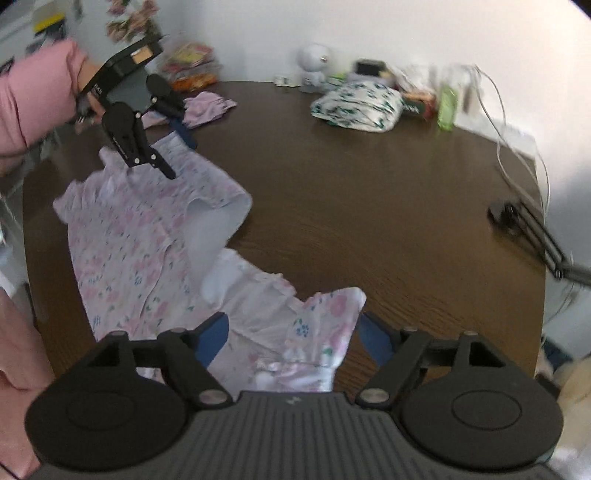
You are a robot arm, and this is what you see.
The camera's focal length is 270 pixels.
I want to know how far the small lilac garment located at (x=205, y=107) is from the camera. In camera coordinates, the small lilac garment located at (x=205, y=107) has a depth of 55.6 cm.
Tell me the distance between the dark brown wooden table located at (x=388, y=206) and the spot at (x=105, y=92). The dark brown wooden table located at (x=388, y=206) and the spot at (x=105, y=92) are 39.6 cm apart.
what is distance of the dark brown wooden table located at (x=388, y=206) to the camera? The image puts the dark brown wooden table located at (x=388, y=206) at a depth of 30.5 cm.
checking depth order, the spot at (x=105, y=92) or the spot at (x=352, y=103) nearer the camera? The nearer to the camera, of the spot at (x=105, y=92) and the spot at (x=352, y=103), is the spot at (x=105, y=92).
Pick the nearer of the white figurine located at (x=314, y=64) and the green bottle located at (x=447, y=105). Comparing how far the white figurine located at (x=314, y=64) and the green bottle located at (x=447, y=105) are from the camera, the nearer is the green bottle.
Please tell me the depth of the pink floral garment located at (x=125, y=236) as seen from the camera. The distance from the camera to the pink floral garment located at (x=125, y=236) is 29.7 cm.
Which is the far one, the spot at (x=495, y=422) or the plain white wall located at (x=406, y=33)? Comparing the spot at (x=495, y=422) with the plain white wall located at (x=406, y=33), the object at greater depth is the plain white wall located at (x=406, y=33).
